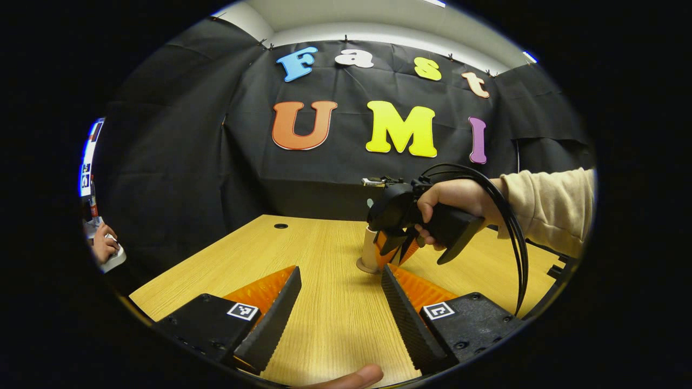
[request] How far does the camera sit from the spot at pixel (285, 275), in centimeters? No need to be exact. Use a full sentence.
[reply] The spot at pixel (285, 275) sits 12 cm from the camera.
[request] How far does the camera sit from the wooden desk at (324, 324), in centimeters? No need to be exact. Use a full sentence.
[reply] The wooden desk at (324, 324) sits 17 cm from the camera.
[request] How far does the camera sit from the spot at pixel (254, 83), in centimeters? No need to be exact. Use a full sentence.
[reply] The spot at pixel (254, 83) sits 58 cm from the camera.
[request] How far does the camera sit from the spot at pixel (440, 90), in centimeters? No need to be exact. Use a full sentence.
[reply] The spot at pixel (440, 90) sits 68 cm from the camera.
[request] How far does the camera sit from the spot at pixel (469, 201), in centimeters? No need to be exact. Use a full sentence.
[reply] The spot at pixel (469, 201) sits 17 cm from the camera.
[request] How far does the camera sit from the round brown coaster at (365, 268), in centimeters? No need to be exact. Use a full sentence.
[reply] The round brown coaster at (365, 268) sits 33 cm from the camera.
